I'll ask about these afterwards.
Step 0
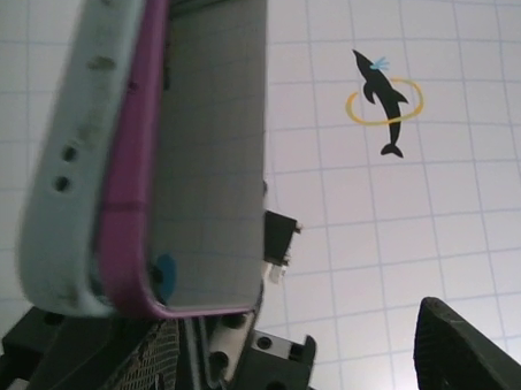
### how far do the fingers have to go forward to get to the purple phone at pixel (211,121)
0.2 inches

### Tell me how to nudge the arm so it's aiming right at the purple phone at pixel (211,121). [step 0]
Left: 0.6 inches; up: 1.7 inches

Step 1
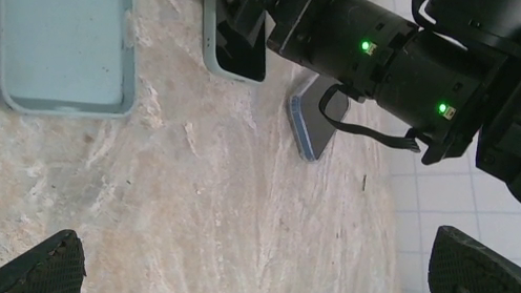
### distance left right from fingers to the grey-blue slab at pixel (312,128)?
Right: 2.3 inches

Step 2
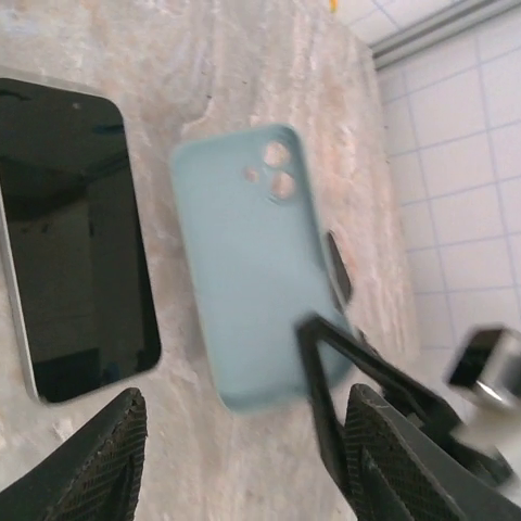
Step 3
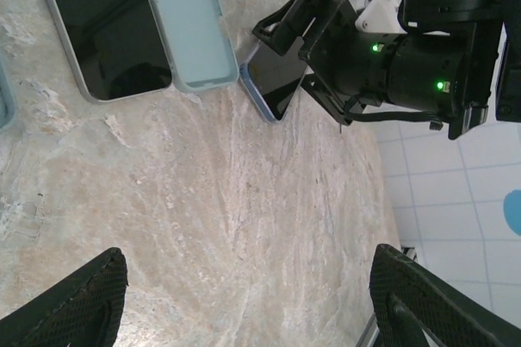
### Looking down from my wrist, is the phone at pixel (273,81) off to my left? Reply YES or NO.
NO

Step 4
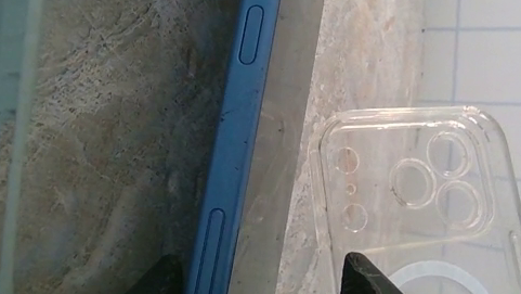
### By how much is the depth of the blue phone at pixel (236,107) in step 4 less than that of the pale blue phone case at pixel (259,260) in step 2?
5.9 inches

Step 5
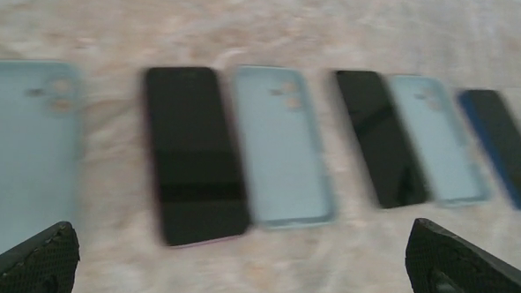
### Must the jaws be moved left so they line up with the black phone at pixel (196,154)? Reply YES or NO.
YES

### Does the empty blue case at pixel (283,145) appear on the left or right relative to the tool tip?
Right

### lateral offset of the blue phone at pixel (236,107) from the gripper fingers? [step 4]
Left: 0.2 inches

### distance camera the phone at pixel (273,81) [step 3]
13.6 inches

